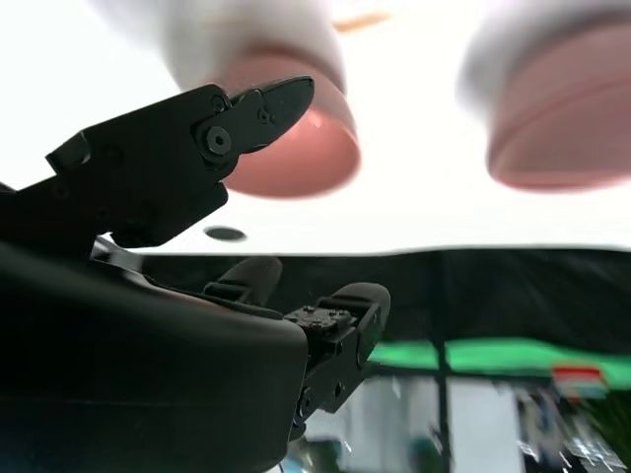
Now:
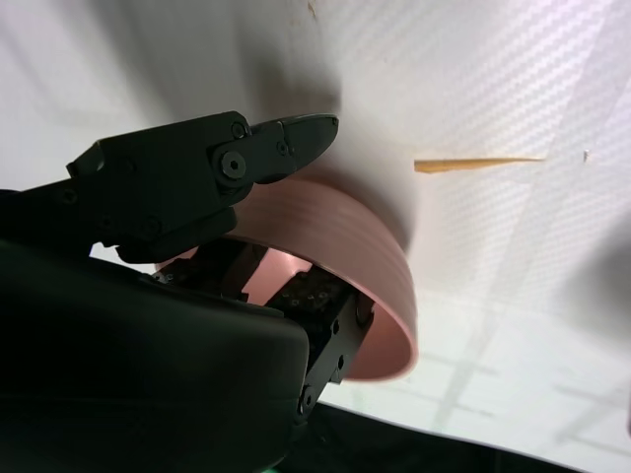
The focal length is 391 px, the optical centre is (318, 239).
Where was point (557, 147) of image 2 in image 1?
out of view
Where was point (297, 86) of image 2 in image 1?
out of view
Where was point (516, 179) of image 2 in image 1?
[402, 24]
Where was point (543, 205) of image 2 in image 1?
[423, 39]
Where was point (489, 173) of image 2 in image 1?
[385, 23]
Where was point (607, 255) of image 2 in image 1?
[470, 68]
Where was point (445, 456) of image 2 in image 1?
[405, 279]
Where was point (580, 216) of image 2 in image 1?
[447, 42]
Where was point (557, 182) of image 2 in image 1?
[428, 21]
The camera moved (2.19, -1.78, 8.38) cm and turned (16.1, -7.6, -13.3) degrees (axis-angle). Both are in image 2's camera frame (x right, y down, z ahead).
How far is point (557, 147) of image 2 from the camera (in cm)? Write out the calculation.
Match in image 1: out of view, so can't triangulate
Depth by eye ~ 12.8 cm
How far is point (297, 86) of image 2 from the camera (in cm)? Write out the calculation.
Match in image 1: out of view, so can't triangulate
Depth by eye ~ 14.6 cm
